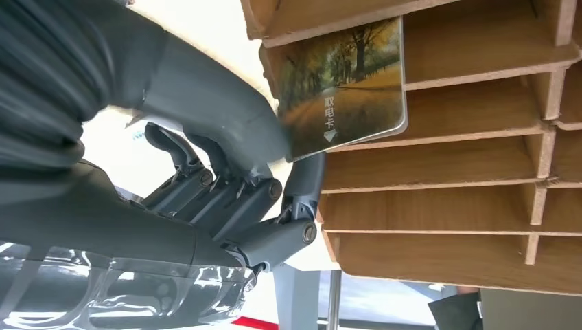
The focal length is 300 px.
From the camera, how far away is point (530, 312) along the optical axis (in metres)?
0.244

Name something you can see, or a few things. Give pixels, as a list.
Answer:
- rack (467, 179)
- room key card (342, 89)

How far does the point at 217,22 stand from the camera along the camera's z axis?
210 mm

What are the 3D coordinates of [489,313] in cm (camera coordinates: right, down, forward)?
(17.9, 13.0, 26.3)

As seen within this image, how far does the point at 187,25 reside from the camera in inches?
8.53

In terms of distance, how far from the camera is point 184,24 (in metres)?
0.216

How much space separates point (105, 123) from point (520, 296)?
0.452 metres

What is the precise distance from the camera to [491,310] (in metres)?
0.263

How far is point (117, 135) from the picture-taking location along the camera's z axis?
35.0 cm

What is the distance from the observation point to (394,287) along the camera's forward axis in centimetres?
393.7

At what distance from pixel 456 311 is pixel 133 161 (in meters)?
0.794

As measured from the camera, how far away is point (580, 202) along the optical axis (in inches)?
4.78

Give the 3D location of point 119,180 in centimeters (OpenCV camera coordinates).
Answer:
(-26.1, 1.8, 45.0)
